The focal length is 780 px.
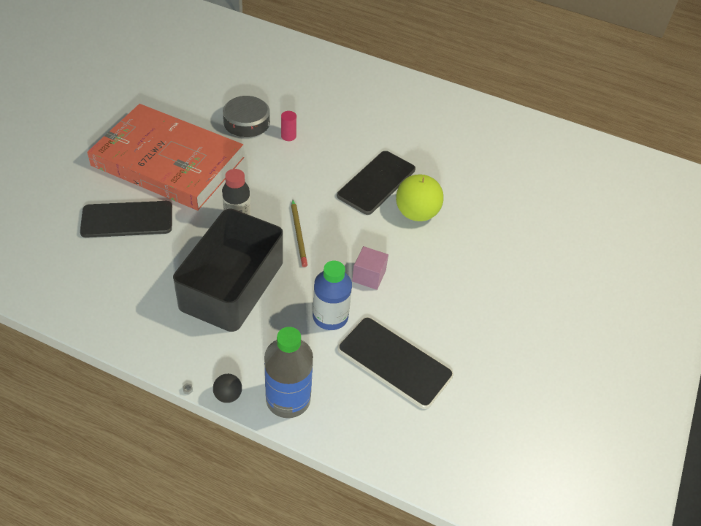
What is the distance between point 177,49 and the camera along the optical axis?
1575 mm

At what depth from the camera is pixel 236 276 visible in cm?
121.0

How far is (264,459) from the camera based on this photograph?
1.706 meters

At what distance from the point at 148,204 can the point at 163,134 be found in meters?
0.149

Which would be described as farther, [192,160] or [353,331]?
[192,160]

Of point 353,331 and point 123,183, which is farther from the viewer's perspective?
point 123,183

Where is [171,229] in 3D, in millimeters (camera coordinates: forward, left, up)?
(1260, 290, 55)

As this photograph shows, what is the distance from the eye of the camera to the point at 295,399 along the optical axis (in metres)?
1.028

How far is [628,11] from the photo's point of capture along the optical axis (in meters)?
2.841

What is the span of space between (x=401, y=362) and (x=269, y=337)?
7.76 inches

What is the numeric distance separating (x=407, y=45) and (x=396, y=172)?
1482mm

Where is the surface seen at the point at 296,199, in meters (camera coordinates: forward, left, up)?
(1.329, 0.091, 0.108)

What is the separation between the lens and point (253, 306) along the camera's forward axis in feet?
3.850

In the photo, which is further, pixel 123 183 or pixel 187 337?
pixel 123 183

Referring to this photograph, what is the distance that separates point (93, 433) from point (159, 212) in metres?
0.684

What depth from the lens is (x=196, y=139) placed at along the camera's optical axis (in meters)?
1.360

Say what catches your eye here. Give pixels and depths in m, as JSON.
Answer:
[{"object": "phone", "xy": [396, 362], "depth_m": 1.123}]

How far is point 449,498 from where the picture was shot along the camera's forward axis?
100.6cm
